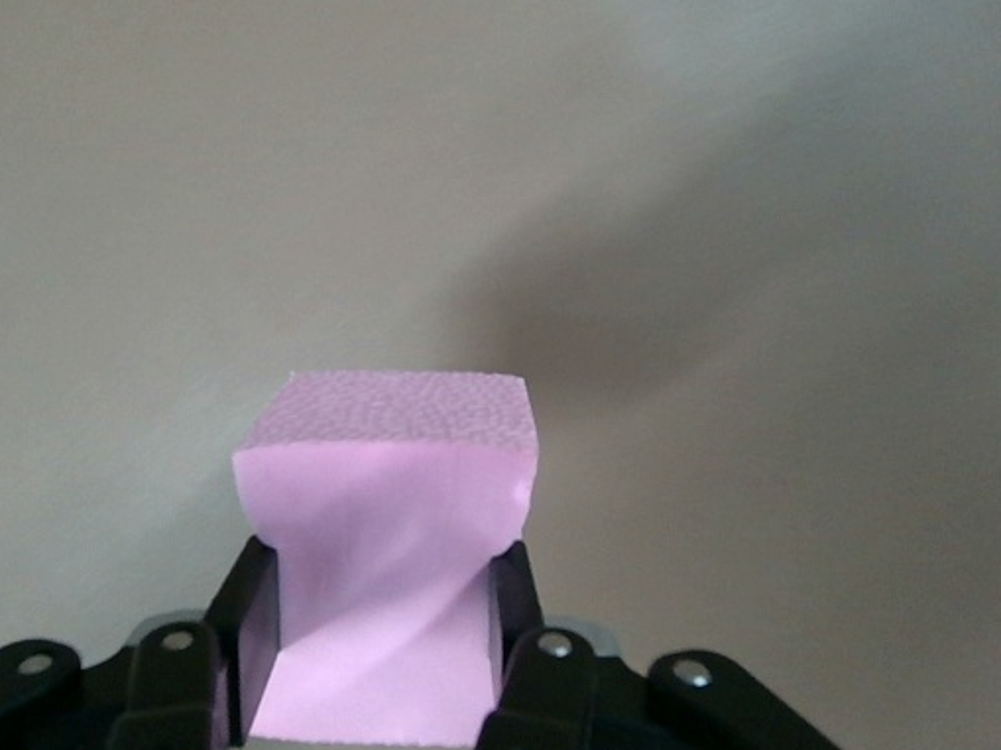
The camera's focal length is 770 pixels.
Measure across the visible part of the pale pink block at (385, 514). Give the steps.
True size ≈ 7.4 cm
Endpoints: (385, 373), (385, 743)
Size in the image = 743 - 373 = 370 px
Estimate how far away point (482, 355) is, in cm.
31.5
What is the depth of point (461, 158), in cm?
30.9
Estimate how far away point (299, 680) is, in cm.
14.6
